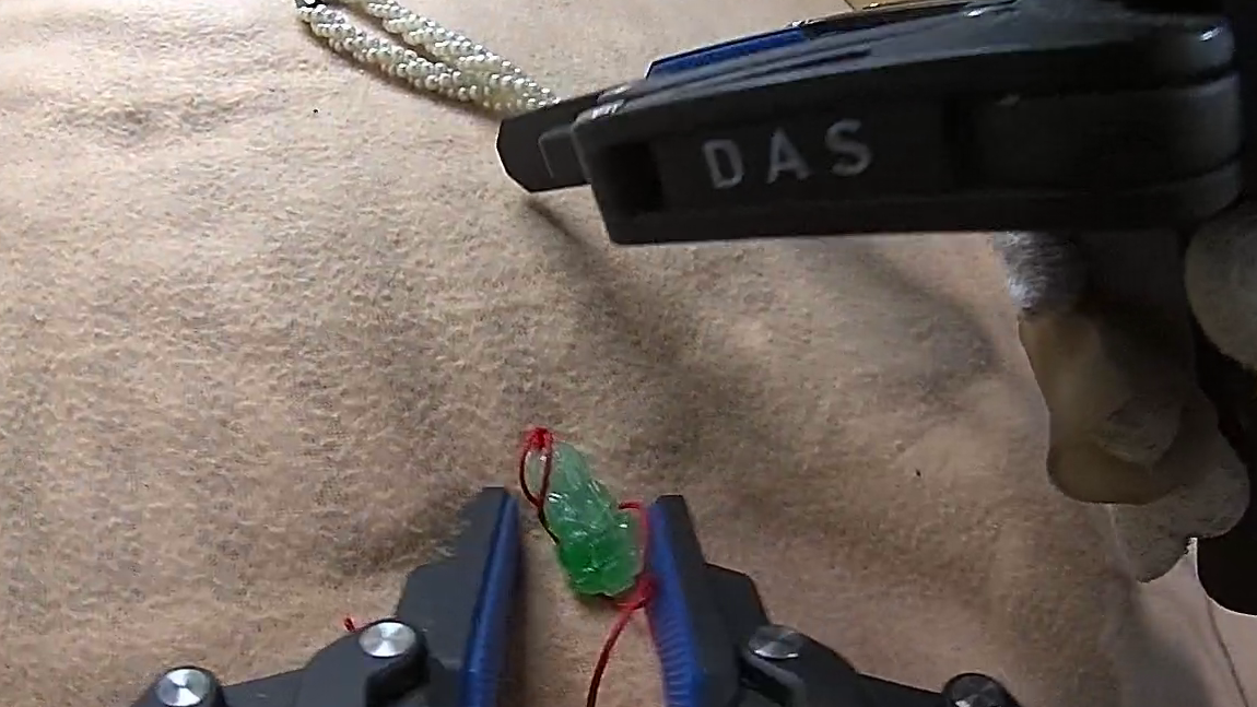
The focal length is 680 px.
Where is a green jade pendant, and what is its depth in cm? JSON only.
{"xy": [595, 533], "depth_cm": 11.3}
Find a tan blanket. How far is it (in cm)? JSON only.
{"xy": [115, 331], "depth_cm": 11.7}
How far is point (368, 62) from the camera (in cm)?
17.8
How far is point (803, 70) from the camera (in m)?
0.066
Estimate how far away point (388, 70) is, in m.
0.176
